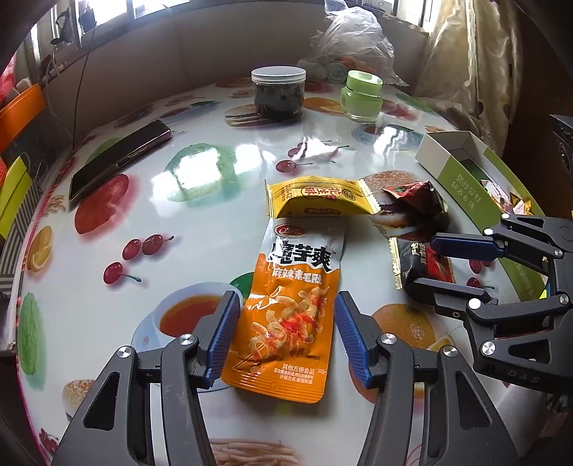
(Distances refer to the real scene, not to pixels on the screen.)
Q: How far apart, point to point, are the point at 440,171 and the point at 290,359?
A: 22.2 cm
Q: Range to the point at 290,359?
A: 10.1 cm
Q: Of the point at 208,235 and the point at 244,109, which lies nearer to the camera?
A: the point at 208,235
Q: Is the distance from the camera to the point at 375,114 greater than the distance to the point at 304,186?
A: yep
